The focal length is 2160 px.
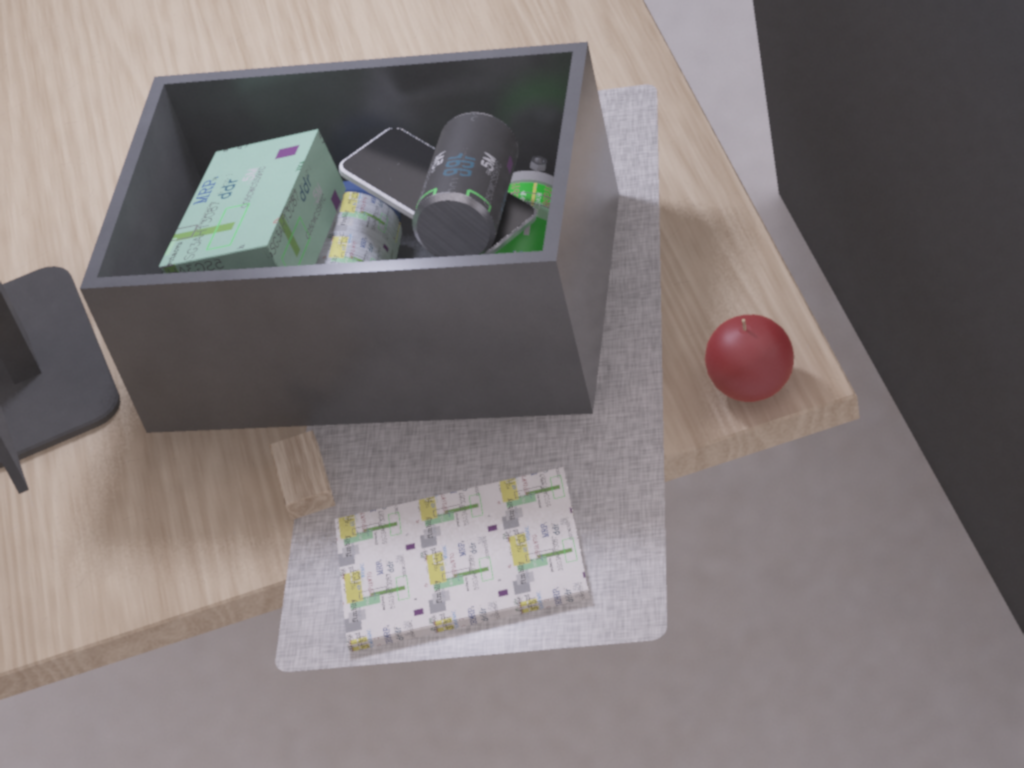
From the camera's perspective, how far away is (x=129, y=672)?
112.37 inches

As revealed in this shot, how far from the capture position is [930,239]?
96.96 inches

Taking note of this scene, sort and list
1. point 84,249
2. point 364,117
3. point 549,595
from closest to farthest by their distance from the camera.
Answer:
point 549,595 < point 364,117 < point 84,249

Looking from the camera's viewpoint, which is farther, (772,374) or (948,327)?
(948,327)

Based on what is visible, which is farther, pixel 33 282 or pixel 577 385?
pixel 33 282

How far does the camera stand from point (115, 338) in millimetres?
1726

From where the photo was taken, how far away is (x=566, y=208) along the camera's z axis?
165.6 cm

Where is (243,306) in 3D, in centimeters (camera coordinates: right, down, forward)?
(-20.9, -6.0, 168.1)

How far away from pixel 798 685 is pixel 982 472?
0.343m

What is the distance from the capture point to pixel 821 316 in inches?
120.48

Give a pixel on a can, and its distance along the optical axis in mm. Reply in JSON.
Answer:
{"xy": [466, 186], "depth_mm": 1675}

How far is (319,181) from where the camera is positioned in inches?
70.81

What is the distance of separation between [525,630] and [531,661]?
3.818ft

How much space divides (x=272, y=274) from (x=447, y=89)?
10.47 inches

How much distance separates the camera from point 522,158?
73.54 inches

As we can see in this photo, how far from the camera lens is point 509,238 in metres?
1.753

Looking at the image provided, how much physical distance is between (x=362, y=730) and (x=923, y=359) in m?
0.841

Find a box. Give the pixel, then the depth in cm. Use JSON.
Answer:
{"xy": [259, 208], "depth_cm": 173.9}

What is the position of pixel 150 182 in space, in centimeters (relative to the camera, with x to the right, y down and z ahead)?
(-30.3, -16.9, 181.2)
